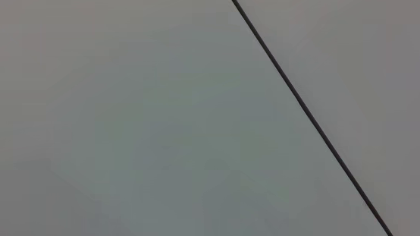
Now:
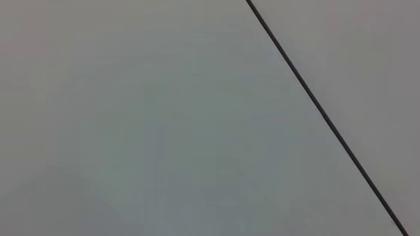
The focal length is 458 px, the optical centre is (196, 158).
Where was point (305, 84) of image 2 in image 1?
[280, 68]
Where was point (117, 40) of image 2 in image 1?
[90, 23]
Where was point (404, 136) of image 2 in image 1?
[377, 119]
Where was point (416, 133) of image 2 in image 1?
[389, 117]
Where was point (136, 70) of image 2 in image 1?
[110, 55]
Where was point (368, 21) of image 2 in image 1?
[343, 4]
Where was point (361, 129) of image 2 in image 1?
[335, 113]
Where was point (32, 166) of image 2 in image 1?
[4, 153]
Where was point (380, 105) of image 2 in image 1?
[354, 88]
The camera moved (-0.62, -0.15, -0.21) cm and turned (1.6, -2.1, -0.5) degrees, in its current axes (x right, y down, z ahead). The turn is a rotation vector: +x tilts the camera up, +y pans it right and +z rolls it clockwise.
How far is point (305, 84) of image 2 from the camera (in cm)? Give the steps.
In image 1: (280, 68)
Lens distortion: small
Corrected for the turn = (280, 68) rotated by (-1.6, 2.1, 0.5) degrees = (298, 81)
Shift in x = 298 - 305 = -7 px, too small to triangulate
Depth by eye ~ 39.6 cm
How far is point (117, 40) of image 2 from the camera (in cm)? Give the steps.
In image 1: (90, 23)
Lens distortion: small
Corrected for the turn = (90, 23) rotated by (-1.6, 2.1, 0.5) degrees = (109, 37)
Shift in x = 109 - 117 = -8 px, too small to triangulate
Depth by eye ~ 44.2 cm
